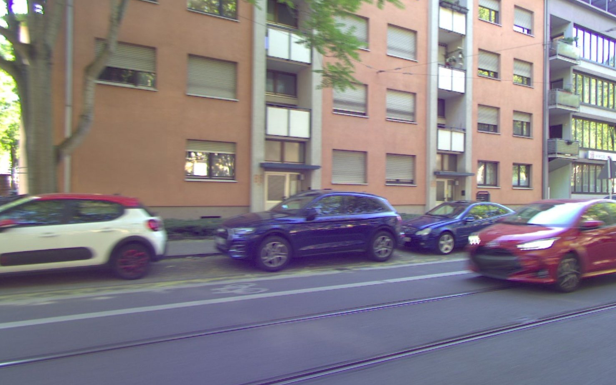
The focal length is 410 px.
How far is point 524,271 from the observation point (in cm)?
679

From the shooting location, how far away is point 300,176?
55.5 feet

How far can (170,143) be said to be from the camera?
47.7ft

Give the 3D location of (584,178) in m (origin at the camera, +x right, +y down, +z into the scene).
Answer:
(18.57, -0.87, 26.41)

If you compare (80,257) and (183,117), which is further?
(183,117)

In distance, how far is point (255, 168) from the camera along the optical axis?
15.6 m

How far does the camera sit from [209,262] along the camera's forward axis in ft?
29.8

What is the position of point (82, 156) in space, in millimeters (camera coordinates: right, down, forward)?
(-7027, -1076, 13394)

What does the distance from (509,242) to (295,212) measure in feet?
14.1

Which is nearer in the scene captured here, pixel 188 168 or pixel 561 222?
pixel 561 222

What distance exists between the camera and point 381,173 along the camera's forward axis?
60.7 ft

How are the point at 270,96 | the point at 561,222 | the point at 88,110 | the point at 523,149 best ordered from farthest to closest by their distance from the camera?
the point at 523,149 → the point at 270,96 → the point at 88,110 → the point at 561,222

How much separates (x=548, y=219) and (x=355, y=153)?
33.8ft

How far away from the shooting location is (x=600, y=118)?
88.5ft

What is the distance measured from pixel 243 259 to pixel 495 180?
17.5 metres

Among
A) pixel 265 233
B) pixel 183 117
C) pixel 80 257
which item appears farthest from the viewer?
pixel 183 117

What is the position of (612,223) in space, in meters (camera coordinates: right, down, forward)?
(5.52, 0.55, 7.09)

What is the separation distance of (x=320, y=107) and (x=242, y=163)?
4.06 m

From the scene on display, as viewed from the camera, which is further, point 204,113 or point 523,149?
point 523,149

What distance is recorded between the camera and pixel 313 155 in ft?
54.8

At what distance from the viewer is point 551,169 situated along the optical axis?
25.6 metres

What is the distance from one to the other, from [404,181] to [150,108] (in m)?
11.3

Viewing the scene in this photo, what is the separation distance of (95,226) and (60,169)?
7017 millimetres
